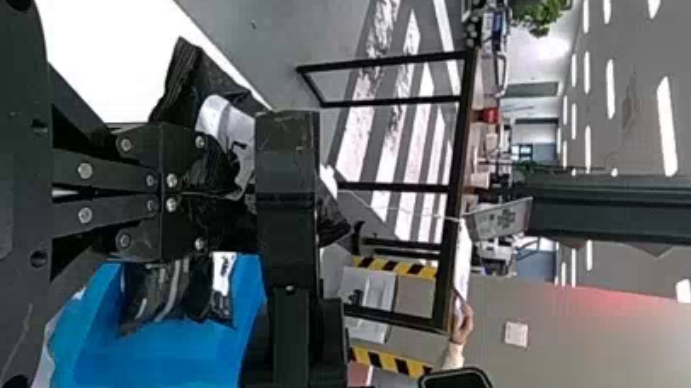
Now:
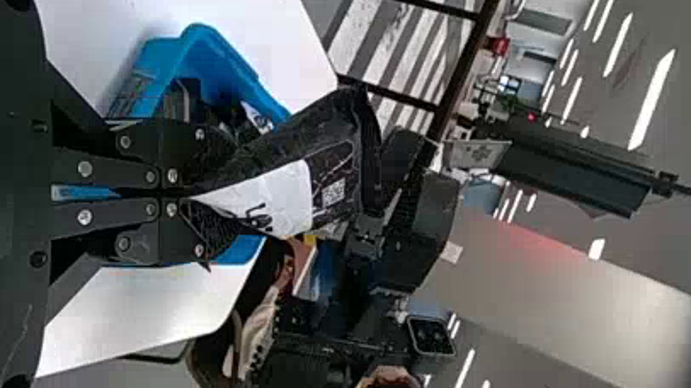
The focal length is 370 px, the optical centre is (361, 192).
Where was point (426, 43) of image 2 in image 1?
[428, 135]
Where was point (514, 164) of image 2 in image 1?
[548, 220]
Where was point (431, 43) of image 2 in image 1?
[433, 133]
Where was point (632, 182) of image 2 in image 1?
[683, 206]
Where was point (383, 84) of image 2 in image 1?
[397, 180]
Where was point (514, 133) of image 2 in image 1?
[536, 190]
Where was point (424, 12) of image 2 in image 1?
[417, 109]
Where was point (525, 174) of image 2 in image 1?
[564, 229]
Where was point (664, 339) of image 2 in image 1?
out of view
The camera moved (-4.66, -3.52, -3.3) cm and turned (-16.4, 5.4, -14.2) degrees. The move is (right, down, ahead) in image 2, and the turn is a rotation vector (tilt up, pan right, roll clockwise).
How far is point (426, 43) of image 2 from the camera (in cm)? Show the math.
Same point in image 1: (428, 135)
Lens distortion: small
With the camera's turn undone = (428, 135) rotated by (16.4, -5.4, 14.2) degrees = (423, 37)
Shift in y = 37 - 43 = -6 px, too small to triangulate
Estimated depth ≈ 460.4 cm
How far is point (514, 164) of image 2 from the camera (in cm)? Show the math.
Same point in image 1: (548, 220)
Lens distortion: small
With the camera's turn undone = (548, 220) rotated by (16.4, -5.4, 14.2) degrees = (508, 155)
Shift in y = 155 - 164 = -9 px, too small to triangulate
Estimated depth ≈ 186.1 cm
